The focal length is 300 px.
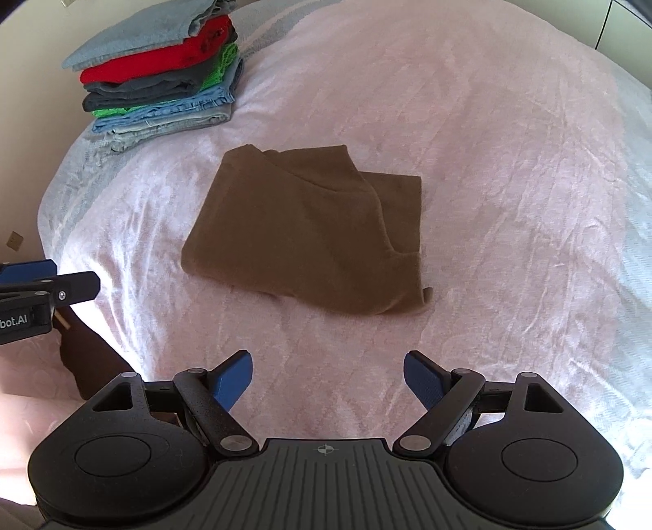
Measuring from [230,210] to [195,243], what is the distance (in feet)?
0.189

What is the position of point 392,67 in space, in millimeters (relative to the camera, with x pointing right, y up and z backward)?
(122, 396, -442)

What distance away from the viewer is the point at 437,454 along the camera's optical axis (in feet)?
0.187

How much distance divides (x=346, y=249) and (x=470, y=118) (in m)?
0.307

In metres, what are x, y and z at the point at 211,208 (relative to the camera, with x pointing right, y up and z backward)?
(-0.142, 0.094, -0.346)

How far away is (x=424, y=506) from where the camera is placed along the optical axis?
0.040 m

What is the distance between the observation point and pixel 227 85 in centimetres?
44.0

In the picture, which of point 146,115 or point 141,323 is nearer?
point 141,323

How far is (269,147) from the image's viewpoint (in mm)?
415

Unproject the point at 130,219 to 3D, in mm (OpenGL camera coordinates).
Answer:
(-310, 102, -398)

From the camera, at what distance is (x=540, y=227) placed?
315 millimetres

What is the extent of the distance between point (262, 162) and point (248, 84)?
29.6cm

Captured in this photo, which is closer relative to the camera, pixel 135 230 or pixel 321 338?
pixel 321 338

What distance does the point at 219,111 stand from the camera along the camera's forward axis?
1.479 feet

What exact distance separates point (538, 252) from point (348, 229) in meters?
0.239

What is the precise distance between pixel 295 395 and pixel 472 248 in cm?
25.6

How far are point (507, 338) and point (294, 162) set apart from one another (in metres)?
0.318

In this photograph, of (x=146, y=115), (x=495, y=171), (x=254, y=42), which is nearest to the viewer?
(x=495, y=171)

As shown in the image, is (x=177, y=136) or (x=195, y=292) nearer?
(x=195, y=292)

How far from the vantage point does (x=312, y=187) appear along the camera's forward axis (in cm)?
34.0

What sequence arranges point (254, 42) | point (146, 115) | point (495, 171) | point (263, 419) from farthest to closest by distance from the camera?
point (254, 42) > point (146, 115) > point (495, 171) > point (263, 419)

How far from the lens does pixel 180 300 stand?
0.340 metres

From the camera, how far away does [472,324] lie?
0.953 feet
